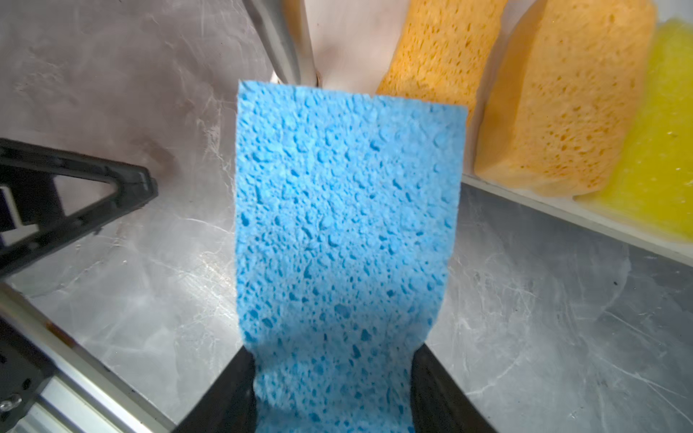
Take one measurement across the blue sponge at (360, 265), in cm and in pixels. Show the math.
True span ≈ 7.0 cm
Edge pixels: (237, 255), (446, 273)
Apparent span = √((446 − 237)² + (273 − 255)²) = 210 px
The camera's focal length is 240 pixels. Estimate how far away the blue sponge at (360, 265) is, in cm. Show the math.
Depth = focal length × true span / apparent span = 240 × 7.0 / 210 = 8.0 cm
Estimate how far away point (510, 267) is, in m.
0.232
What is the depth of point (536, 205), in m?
0.175
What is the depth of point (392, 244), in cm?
8.0
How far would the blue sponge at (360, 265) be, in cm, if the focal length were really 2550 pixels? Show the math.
Depth = focal length × true span / apparent span = 2550 × 7.0 / 210 = 85.0 cm
